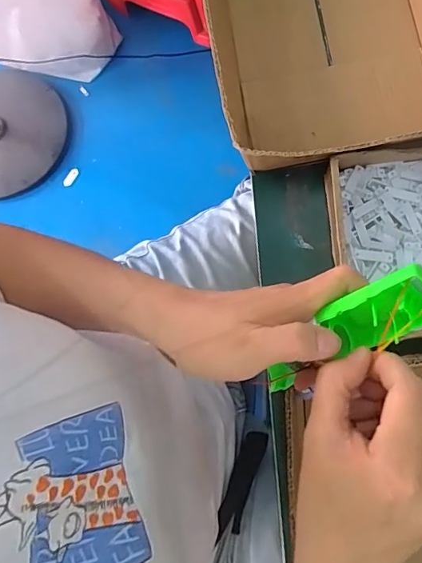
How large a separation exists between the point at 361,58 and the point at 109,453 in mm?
398

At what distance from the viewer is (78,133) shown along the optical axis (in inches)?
49.06

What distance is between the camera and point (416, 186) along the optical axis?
0.399 m

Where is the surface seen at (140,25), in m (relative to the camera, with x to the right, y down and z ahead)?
(-0.193, -0.739, 1.208)

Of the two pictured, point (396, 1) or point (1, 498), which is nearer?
point (1, 498)

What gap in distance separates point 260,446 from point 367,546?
353mm

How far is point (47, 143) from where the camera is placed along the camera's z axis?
1276 millimetres

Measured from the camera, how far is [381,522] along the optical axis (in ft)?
0.741

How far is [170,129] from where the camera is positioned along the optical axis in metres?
1.196

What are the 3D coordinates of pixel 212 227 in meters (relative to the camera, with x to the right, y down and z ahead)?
(0.011, -0.086, 0.636)

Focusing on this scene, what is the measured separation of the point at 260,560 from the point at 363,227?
37.0 centimetres

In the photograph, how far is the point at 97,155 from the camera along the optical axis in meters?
1.253

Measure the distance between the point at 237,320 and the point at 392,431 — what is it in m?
0.108

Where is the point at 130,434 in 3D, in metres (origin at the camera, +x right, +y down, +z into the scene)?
(-0.042, 0.087, 0.326)

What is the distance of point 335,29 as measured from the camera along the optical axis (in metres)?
0.421

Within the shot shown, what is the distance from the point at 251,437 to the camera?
586mm

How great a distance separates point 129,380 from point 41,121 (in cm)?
109.7

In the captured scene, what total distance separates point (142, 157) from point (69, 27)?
356mm

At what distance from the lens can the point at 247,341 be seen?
0.277 metres
